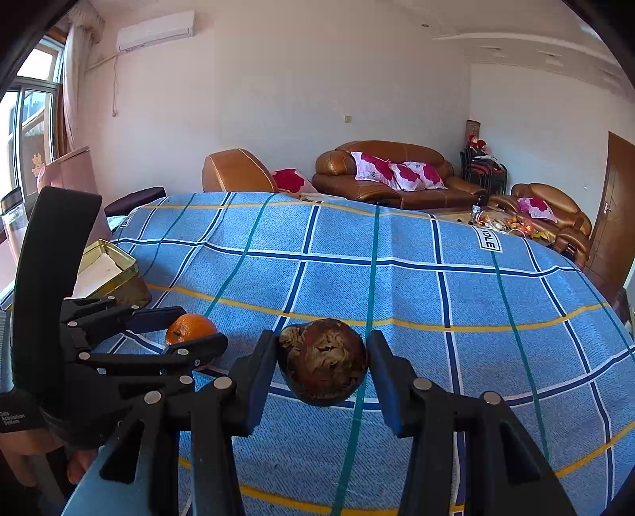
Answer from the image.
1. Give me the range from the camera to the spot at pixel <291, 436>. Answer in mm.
approx. 129 mm
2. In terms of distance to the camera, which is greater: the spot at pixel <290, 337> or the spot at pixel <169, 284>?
the spot at pixel <169, 284>
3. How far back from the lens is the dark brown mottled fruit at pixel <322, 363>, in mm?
approx. 98 mm
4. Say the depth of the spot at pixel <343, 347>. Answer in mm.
approx. 101 mm
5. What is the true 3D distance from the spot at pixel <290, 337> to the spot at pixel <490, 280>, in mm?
approx. 240 mm
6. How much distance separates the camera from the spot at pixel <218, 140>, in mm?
approx. 1987 mm
